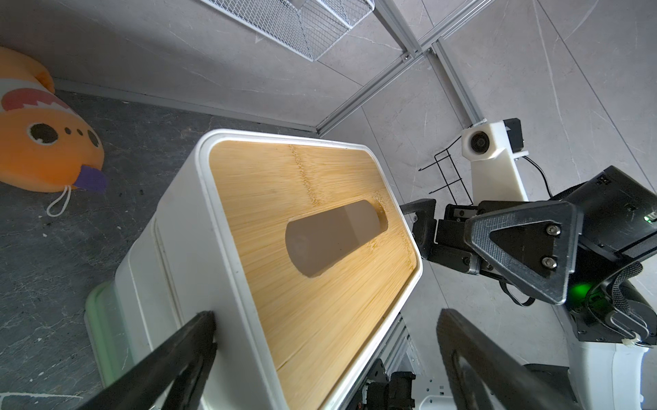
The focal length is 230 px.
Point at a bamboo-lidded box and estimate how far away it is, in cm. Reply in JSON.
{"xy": [286, 245], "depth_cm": 11.2}
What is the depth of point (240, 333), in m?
0.09
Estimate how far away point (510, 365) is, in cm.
6.4
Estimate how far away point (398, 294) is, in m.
0.16
